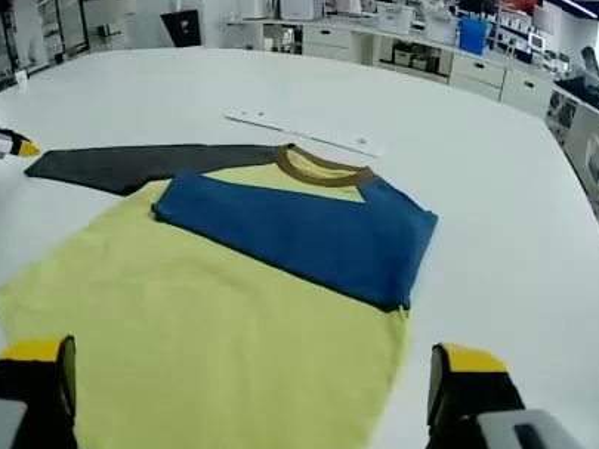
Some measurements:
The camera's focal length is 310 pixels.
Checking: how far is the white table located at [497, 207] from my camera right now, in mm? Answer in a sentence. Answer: From the lens, the white table located at [497, 207] is about 384 millimeters away.
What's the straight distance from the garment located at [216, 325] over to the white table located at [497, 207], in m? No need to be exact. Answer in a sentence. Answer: The segment joining the garment located at [216, 325] and the white table located at [497, 207] has a length of 0.40 meters.
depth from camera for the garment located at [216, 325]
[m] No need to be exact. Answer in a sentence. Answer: The estimated depth of the garment located at [216, 325] from the camera is 0.24 meters.
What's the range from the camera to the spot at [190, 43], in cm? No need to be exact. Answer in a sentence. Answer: Relative to the camera, the spot at [190, 43] sits at a depth of 203 centimeters.
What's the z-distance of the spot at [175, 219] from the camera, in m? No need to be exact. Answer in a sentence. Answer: The distance from the camera to the spot at [175, 219] is 0.32 meters.
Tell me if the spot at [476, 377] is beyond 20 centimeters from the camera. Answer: no
